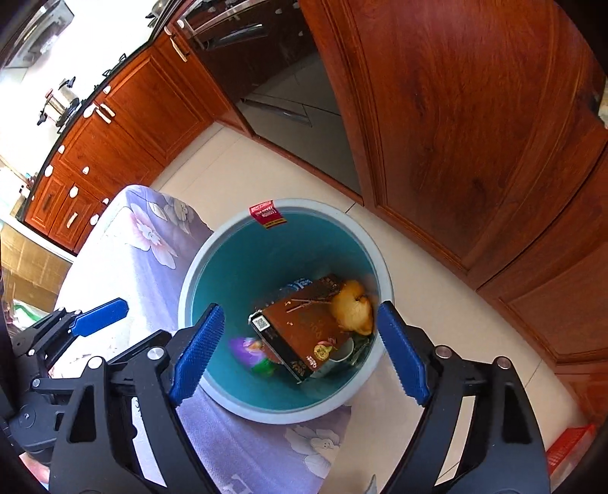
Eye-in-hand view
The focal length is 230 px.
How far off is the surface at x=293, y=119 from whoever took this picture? roughly 53.1 centimeters
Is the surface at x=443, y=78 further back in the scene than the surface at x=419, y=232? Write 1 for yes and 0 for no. 0
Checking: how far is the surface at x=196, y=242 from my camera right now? roughly 54.1 centimeters
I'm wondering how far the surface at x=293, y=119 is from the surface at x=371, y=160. roughly 24.6 centimeters
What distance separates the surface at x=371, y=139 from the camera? roughly 36.1 centimeters
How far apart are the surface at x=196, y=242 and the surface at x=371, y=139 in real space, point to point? roughly 45.6 centimeters
